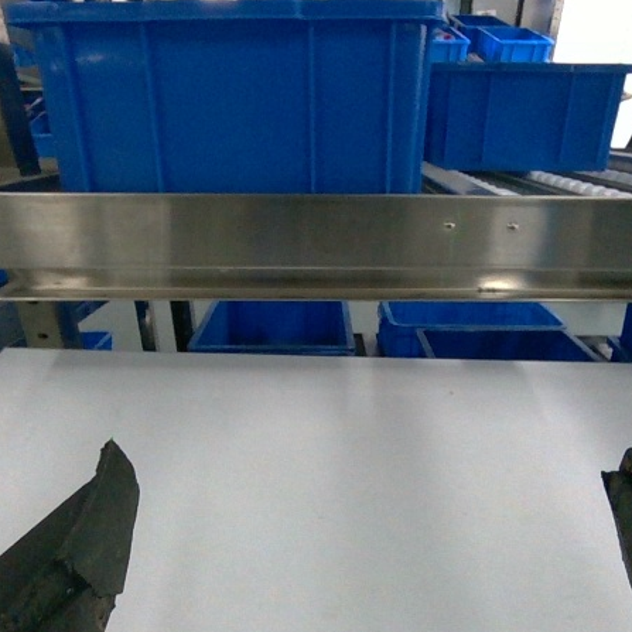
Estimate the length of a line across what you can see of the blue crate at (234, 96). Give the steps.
Actual size ≈ 32.5 cm
Opposite edges: (45, 96), (426, 96)
Size in pixels = 426 − 45 = 381 px
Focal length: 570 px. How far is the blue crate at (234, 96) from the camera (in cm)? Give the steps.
Depth = focal length × actual size ÷ size in pixels = 570 × 32.5 ÷ 381 = 48.6 cm
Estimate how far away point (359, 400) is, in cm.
55.0
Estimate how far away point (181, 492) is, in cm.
44.5
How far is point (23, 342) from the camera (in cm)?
78.7
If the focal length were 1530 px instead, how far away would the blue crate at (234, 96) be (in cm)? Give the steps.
Depth = focal length × actual size ÷ size in pixels = 1530 × 32.5 ÷ 381 = 130.5 cm
